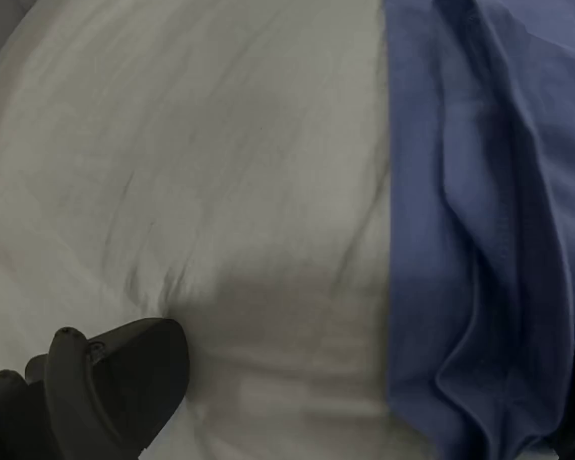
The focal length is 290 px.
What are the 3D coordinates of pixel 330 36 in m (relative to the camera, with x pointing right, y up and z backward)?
(0.011, 0.059, -0.073)

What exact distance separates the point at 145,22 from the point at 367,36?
10.0 centimetres

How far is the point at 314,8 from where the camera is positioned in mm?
76

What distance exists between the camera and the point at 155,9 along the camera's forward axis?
0.10m

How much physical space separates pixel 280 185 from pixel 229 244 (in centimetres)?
2.0

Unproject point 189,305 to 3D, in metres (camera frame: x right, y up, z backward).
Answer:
(-0.026, -0.020, -0.074)

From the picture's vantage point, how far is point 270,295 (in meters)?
0.07

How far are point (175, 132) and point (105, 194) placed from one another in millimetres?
33

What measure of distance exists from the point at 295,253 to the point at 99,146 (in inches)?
3.32

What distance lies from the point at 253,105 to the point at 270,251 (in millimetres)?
40

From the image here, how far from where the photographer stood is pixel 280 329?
2.65 inches

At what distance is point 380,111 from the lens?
6.6 centimetres

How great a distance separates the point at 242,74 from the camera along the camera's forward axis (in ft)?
0.26

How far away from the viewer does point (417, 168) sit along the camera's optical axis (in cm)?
6.4

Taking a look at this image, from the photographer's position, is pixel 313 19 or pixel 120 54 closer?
pixel 313 19

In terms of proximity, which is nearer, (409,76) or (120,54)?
(409,76)

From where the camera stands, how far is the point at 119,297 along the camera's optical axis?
7.9 cm

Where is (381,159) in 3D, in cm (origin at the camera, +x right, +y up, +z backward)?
(2.3, 1.7, -6.6)

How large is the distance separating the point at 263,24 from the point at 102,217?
8.3cm

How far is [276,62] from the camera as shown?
0.247ft
